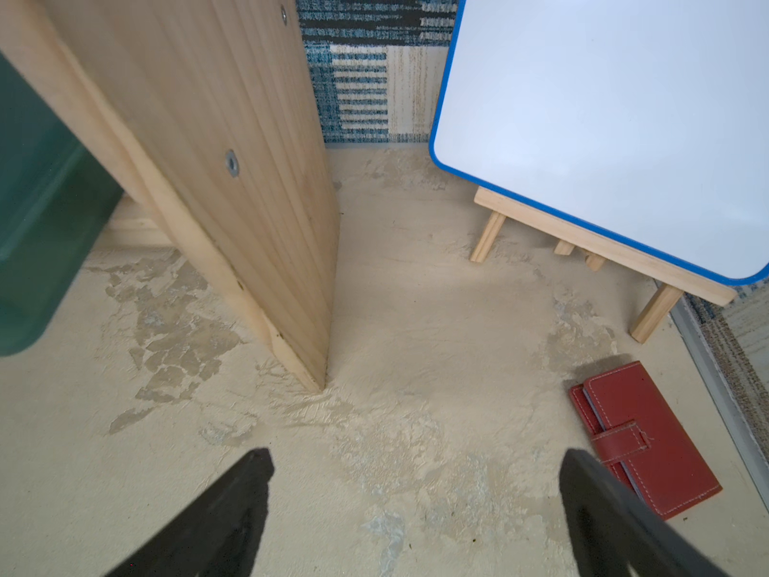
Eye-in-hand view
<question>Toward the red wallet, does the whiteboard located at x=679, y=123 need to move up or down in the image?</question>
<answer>down</answer>
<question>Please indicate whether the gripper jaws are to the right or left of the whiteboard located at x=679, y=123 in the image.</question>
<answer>left</answer>
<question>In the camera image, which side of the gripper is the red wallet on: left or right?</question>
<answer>right</answer>
